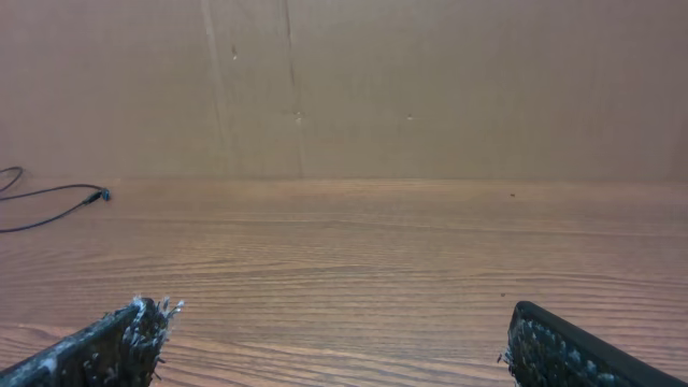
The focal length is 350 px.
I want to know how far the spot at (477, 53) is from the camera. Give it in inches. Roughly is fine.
Somewhere near 21 in.
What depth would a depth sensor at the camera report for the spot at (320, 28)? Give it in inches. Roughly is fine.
Its depth is about 22 in.
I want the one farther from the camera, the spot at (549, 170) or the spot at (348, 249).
The spot at (549, 170) is the farther one.
